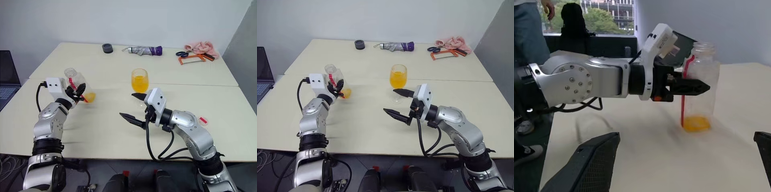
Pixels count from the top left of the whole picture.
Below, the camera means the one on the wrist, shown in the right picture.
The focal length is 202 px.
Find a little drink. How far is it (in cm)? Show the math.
Position in the image: (696, 123)
Endpoints: (697, 131), (703, 42)
Apparent size = sqrt((703 - 697)**2 + (131 - 42)**2) = 89 px
True size ~ 16.9 cm
Depth = focal length * true size / apparent size = 202 * 16.9 / 89 = 38.4 cm
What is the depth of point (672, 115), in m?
0.446
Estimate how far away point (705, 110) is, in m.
0.398
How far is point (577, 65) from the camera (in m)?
0.273
